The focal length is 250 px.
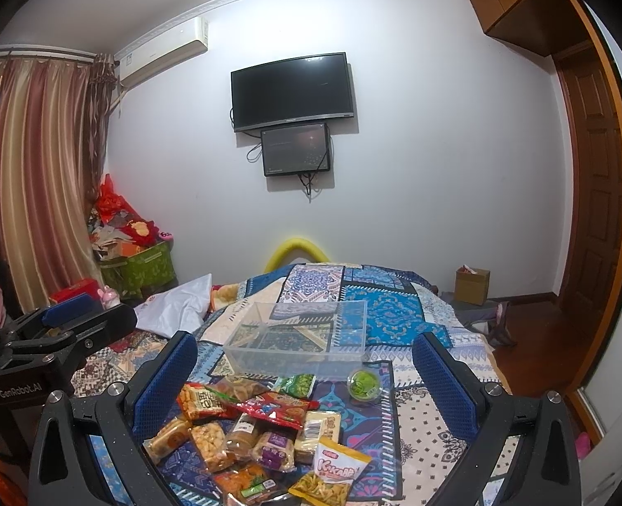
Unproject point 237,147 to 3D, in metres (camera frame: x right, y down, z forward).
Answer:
(-0.466, -0.676, 1.490)

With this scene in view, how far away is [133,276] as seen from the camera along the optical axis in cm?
134.3

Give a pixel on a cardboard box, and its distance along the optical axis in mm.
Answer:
(472, 286), 1207 mm

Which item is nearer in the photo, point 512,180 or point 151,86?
point 512,180

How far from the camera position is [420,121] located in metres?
1.27

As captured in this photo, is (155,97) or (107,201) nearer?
(155,97)

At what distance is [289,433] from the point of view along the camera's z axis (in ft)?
0.91

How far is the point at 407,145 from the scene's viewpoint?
1.33m

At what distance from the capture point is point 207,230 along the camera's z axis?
1.68 m

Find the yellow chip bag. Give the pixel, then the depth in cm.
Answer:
(332, 481), 19.5 cm

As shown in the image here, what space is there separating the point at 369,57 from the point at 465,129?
735 millimetres

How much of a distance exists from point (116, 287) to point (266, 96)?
1599mm

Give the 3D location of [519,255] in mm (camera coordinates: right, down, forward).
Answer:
(1501, -2, 1384)

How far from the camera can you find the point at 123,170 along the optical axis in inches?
64.35

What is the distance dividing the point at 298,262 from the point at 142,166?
145.5cm

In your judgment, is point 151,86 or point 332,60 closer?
point 332,60

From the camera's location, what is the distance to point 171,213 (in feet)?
5.51

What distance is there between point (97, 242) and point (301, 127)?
5.263 ft

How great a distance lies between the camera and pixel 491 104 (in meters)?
1.14
